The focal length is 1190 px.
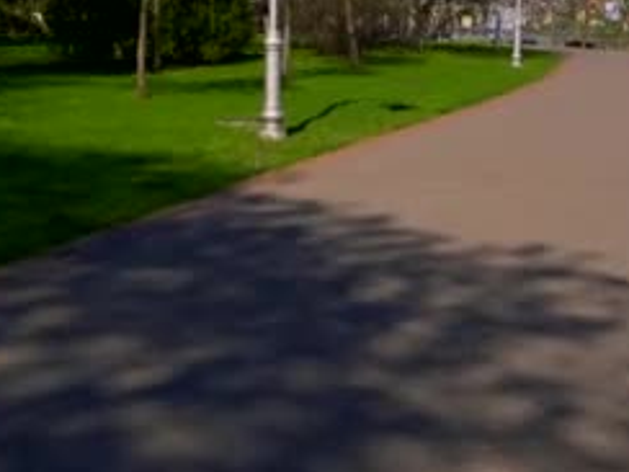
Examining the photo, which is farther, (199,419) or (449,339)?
(449,339)

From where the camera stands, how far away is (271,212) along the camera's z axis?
10.4m

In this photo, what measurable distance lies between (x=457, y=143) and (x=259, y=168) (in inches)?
161

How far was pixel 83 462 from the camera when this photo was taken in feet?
14.9

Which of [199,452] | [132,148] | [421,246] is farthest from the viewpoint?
[132,148]

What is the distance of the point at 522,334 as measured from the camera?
667 centimetres

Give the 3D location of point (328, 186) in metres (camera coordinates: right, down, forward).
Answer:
(0.14, -0.49, 12.02)

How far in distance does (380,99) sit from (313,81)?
615 cm

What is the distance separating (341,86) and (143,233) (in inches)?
732

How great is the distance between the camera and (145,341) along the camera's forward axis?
20.5 ft

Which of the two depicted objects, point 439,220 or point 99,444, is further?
point 439,220

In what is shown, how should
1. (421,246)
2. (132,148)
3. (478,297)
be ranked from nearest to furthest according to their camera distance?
(478,297)
(421,246)
(132,148)

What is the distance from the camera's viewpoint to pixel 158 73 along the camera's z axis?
3183cm

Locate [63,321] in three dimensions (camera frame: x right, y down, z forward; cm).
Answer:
(-141, 48, 663)

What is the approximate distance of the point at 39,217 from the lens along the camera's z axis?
965 cm

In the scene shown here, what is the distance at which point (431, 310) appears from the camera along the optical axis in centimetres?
707

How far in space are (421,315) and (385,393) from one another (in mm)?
1493

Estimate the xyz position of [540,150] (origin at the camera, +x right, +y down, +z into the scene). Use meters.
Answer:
(2.93, -1.11, 15.67)

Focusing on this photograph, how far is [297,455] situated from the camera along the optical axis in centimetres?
469

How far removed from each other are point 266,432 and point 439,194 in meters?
6.93

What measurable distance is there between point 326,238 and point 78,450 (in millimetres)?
4739

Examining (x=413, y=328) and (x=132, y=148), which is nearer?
(x=413, y=328)

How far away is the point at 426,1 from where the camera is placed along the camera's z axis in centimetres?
5365
